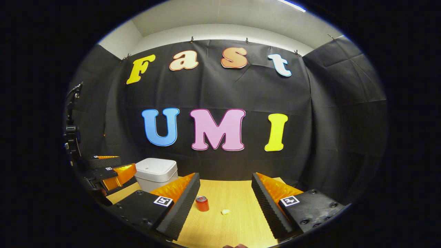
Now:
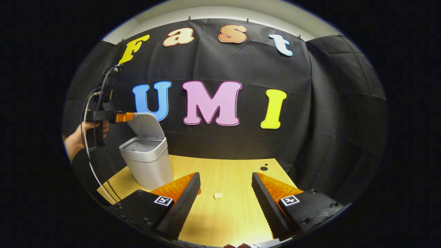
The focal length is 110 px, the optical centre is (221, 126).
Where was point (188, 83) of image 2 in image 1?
[195, 111]
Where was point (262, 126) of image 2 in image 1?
[265, 149]
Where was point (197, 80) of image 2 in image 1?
[203, 108]
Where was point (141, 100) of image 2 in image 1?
[150, 124]
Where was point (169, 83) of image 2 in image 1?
[177, 110]
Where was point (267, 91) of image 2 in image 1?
[269, 116]
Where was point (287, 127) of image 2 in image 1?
[290, 147]
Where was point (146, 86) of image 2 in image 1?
[155, 112]
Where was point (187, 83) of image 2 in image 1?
[194, 111]
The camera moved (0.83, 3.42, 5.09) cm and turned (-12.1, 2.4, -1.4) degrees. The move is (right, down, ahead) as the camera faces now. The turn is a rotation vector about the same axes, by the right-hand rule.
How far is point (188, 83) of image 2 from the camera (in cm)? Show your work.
Same point in image 1: (195, 111)
Lens distortion: too large to triangulate
Depth by eye ≈ 60.6 cm
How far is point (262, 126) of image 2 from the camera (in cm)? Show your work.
Same point in image 1: (265, 149)
Lens distortion: small
Corrected for the turn = (265, 149) rotated by (12.1, -2.4, 1.4) degrees = (259, 126)
Parallax in x = 259 - 262 = -3 px, too small to triangulate
Depth by eye ≈ 71.4 cm
